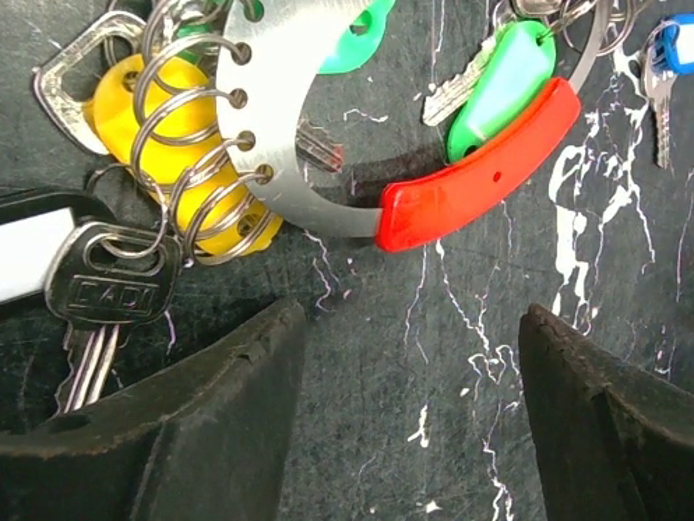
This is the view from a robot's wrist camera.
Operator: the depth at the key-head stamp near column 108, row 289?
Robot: 12.4 centimetres
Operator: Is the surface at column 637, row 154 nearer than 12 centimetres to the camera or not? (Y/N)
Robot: N
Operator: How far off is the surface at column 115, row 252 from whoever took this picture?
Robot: 12.1 centimetres
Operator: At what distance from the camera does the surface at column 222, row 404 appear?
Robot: 9.2 centimetres
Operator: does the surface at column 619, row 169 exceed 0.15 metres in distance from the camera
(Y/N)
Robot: Y
